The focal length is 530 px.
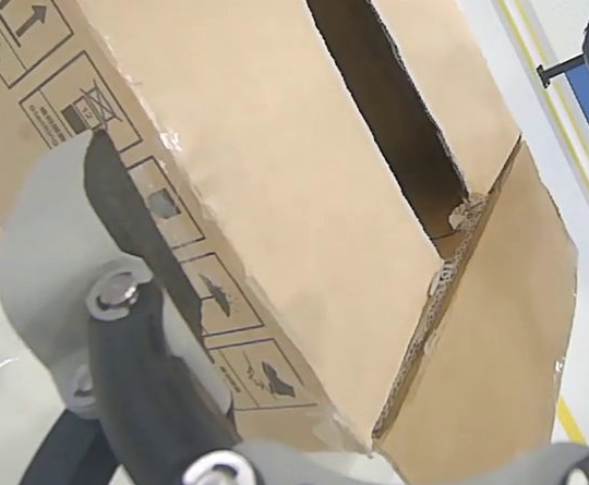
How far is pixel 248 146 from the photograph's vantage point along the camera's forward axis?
0.654 feet

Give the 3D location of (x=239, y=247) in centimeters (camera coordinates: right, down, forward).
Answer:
(-1.8, 0.1, 18.9)

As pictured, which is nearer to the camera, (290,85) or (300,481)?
(300,481)

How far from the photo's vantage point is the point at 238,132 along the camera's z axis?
7.77 inches

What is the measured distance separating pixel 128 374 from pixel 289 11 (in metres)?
0.20

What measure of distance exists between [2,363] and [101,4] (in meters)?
0.19

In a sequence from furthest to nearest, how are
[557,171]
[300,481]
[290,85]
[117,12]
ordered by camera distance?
[557,171]
[290,85]
[117,12]
[300,481]

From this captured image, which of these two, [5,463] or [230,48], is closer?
[230,48]

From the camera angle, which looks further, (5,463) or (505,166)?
(505,166)

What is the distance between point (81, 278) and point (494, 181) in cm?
31.9

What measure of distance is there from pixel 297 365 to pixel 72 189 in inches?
4.97

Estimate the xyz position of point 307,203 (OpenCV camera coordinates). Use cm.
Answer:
(0.5, -1.6, 21.8)

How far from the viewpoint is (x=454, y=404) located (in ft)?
0.80

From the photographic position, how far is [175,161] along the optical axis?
0.18 meters

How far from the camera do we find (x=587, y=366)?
7.816 ft

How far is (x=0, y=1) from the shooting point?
179 millimetres

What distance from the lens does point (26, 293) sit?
3.66 inches

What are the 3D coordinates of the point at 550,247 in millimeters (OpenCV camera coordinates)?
(195, 8, 381)

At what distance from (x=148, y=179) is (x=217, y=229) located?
2.9 centimetres

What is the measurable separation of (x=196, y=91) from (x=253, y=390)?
119 mm

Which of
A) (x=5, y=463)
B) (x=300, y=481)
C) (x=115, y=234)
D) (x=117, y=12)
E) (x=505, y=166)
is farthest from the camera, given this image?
(x=505, y=166)

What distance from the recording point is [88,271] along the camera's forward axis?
0.301ft

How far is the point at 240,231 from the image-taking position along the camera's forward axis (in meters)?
0.19
